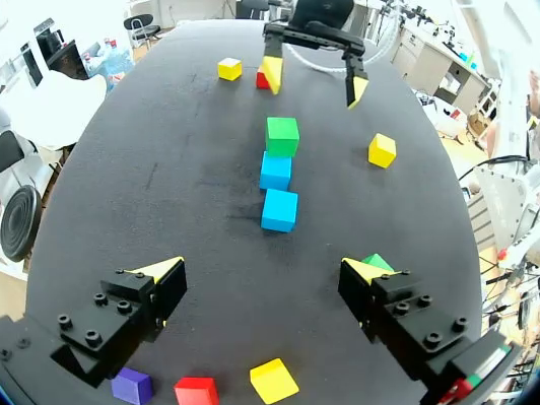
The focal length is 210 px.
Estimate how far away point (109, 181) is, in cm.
23.0
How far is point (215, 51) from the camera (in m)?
0.415
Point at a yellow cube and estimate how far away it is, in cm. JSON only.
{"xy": [384, 147], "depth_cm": 24.6}
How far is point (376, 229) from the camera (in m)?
0.221
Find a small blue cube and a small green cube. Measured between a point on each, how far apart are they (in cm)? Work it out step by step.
Small blue cube: pixel (279, 208), depth: about 19.7 cm
Small green cube: pixel (282, 132), depth: about 20.7 cm
Offset across the image: about 7.4 cm
Depth offset = 20.7 - 19.7 = 1.0 cm
Distance = sqrt(offset across the image^2 + depth offset^2) = sqrt(7.4^2 + 1.0^2) = 7.5 cm
